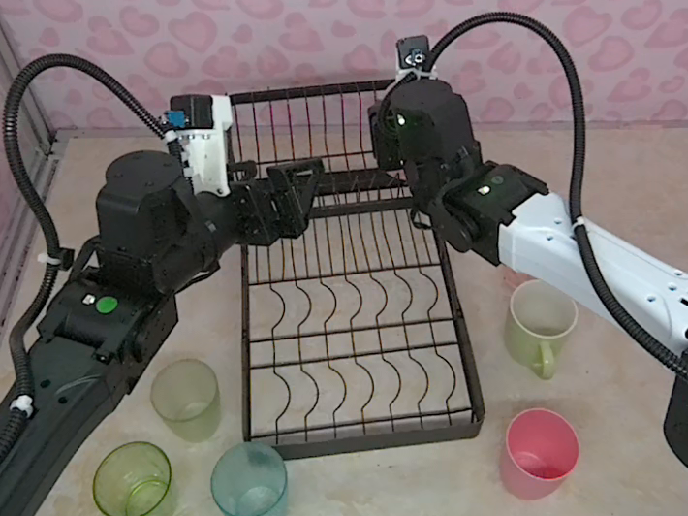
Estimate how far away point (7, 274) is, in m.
1.09
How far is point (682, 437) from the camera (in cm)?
53.8
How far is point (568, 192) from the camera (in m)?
0.62
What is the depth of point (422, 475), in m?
0.87
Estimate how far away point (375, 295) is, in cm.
101.4
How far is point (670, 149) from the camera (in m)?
1.21
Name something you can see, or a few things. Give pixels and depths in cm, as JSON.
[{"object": "pink cup", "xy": [541, 449], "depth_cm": 85.9}]
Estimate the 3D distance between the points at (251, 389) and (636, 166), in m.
0.72
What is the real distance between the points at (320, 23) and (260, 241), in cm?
54.3
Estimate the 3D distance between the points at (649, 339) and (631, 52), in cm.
79.5
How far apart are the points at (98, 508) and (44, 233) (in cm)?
34.9
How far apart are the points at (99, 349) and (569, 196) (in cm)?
39.1
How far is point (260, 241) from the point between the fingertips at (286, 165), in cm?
11.1
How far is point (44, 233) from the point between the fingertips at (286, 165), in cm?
24.6
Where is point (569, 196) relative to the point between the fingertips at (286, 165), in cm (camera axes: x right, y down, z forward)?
25.0, 3.1, -12.6
